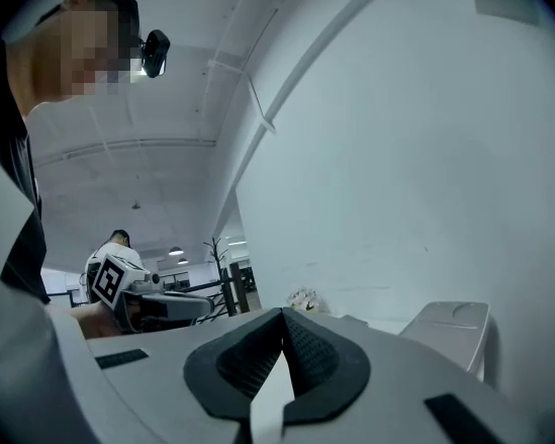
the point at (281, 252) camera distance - 1118 millimetres.
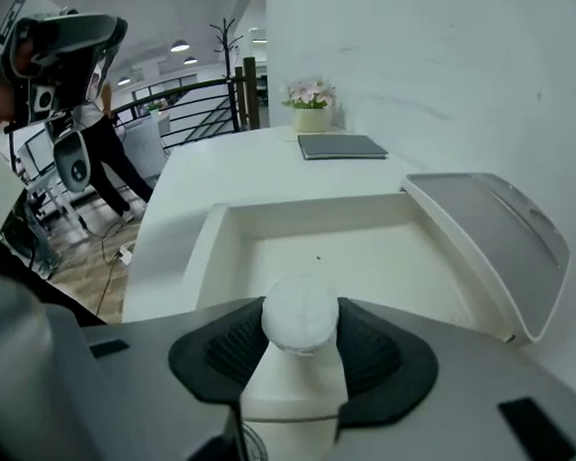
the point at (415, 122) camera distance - 305 millimetres.
